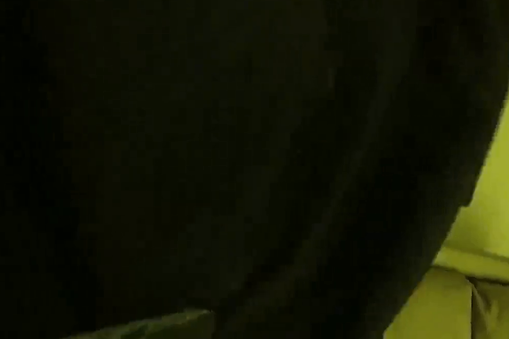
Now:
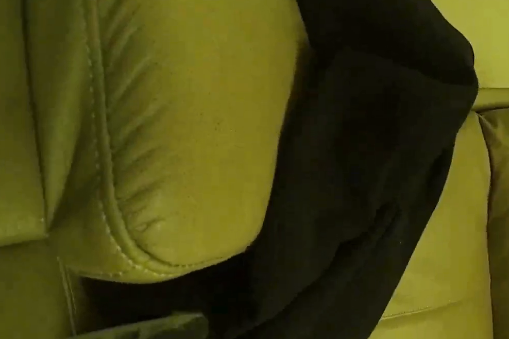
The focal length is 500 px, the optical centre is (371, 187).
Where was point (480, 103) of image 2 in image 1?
[478, 272]
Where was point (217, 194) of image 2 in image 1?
out of view
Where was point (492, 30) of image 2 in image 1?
out of view
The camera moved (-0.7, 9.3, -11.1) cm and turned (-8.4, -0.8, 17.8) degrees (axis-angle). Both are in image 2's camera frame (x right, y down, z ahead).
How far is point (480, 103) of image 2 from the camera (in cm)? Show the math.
In image 1: (478, 272)
Lens distortion: small
Without the rotation = (478, 272) rotated by (8.4, 0.8, -17.8) degrees = (494, 162)
Shift in y = 162 − 103 = 59 px
Pixels from centre = 162 − 187 = -25 px
Depth = (focal length × move down − pixels from centre × move ahead) ÷ shift = (500 × 9.3 − (-25) × (-11.1)) ÷ 59 = (4650 − 277.5) ÷ 59 = 4372.5 ÷ 59 = 74.1 cm
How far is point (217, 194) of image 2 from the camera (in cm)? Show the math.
In image 1: out of view, so can't triangulate
Depth ≈ 21.4 cm
